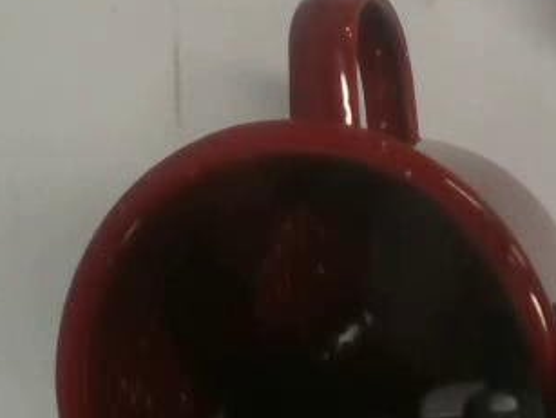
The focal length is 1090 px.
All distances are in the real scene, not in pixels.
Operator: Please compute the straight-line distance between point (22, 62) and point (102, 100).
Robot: distance from point (22, 62) to point (102, 100) is roughly 3.3 cm
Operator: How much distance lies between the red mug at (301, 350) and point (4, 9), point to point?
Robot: The distance separating the red mug at (301, 350) and point (4, 9) is roughly 20.3 cm.
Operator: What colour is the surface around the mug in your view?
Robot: The surface is a whitish grey.
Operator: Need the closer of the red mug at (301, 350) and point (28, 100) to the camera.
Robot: Between the red mug at (301, 350) and point (28, 100), the lens is nearest to the red mug at (301, 350).
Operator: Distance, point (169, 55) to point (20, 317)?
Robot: The 3D distance between point (169, 55) and point (20, 317) comes to 10.7 cm.
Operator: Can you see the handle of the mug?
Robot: Yes, the mug's handle is visible at the top of the view.
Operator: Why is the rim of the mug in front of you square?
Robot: It's not square; the rim is round.
